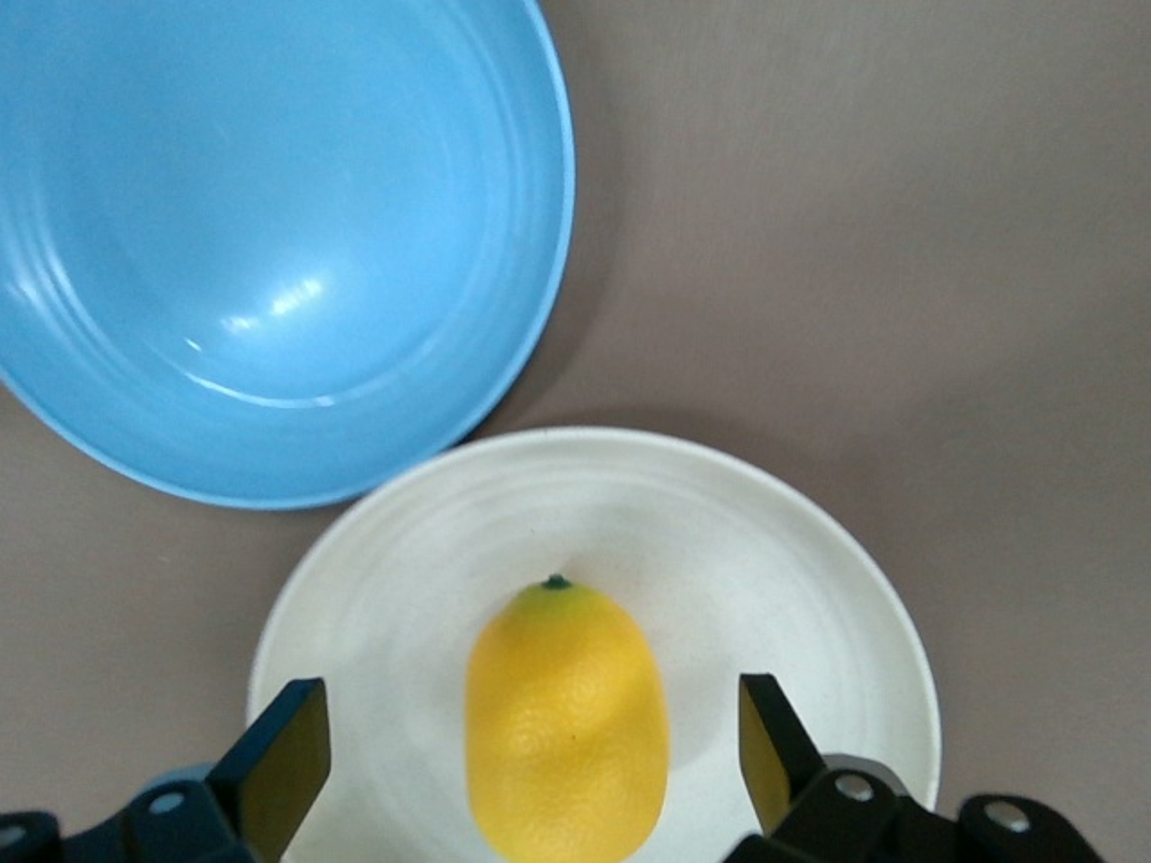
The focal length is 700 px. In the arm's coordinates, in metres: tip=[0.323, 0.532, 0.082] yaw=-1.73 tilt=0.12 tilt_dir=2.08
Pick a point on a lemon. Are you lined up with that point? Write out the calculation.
Lemon: pixel (565, 709)
Going straight down, the gripper lands at: (557, 602)
Gap right in the picture ≈ 0.004 m
Gap up in the picture ≈ -0.022 m
Picture right, in the arm's axes = (cos(yaw), sin(yaw)) = (cos(-1.73), sin(-1.73)) = (-0.159, -0.987)
Picture up, in the arm's axes = (-sin(yaw), cos(yaw)) = (0.987, -0.159)
Move = gap right × picture right + gap up × picture up = 0.004 × (-0.159, -0.987) + (-0.022) × (0.987, -0.159) = (-0.022, 0.000) m
Goal = tip + move = (0.323, 0.532) + (-0.022, 0.000) = (0.301, 0.532) m
Length of the move = √((-0.022)² + 0.000²) = 0.022 m
Lined up (within 0.02 m)? 0.022 ≥ 0.02, so no
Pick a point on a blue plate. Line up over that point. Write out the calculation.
Blue plate: pixel (285, 216)
Going straight down, the gripper lands at: (557, 602)
Gap right in the picture ≈ -0.092 m
Gap up in the picture ≈ 0.118 m
Picture right, in the arm's axes = (cos(yaw), sin(yaw)) = (cos(-1.73), sin(-1.73)) = (-0.159, -0.987)
Picture up, in the arm's axes = (-sin(yaw), cos(yaw)) = (0.987, -0.159)
Move = gap right × picture right + gap up × picture up = -0.092 × (-0.159, -0.987) + 0.118 × (0.987, -0.159) = (0.131, 0.072) m
Goal = tip + move = (0.323, 0.532) + (0.131, 0.072) = (0.454, 0.604) m
Length of the move = √(0.131² + 0.072²) = 0.149 m
Lined up before moving (within 0.02 m)? 0.149 ≥ 0.02, so no
